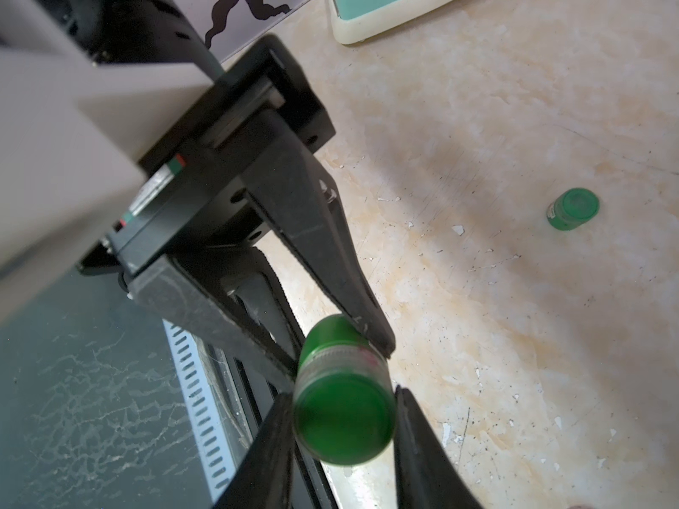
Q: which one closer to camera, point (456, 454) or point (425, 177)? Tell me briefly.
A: Point (456, 454), it seems.
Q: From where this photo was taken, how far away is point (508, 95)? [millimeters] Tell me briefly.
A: Roughly 357 mm.
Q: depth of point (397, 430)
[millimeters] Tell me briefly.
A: About 90 mm from the camera.
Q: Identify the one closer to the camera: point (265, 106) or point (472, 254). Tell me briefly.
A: Looks like point (265, 106).
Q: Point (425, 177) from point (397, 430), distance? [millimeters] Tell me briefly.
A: It comes to 318 mm.
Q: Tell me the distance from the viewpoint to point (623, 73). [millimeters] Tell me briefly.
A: 332 mm, roughly.
